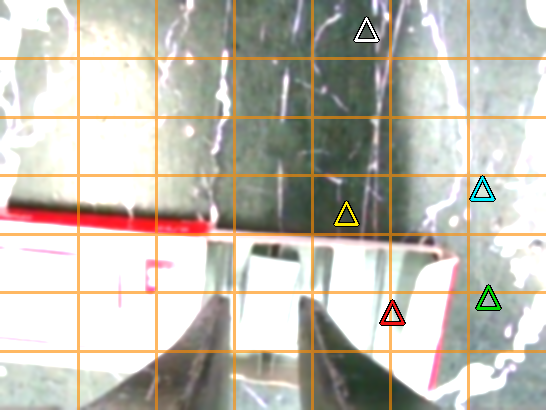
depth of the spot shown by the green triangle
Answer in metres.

The depth is 0.155 metres.

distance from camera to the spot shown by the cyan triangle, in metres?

Estimated at 0.147 metres.

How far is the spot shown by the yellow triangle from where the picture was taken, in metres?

Its depth is about 0.151 metres.

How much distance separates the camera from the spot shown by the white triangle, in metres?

0.140 metres from the camera.

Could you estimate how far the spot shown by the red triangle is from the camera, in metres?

Around 0.151 metres.

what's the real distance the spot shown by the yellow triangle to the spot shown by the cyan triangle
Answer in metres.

About 0.034 metres apart.

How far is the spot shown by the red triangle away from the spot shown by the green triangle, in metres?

~0.026 metres

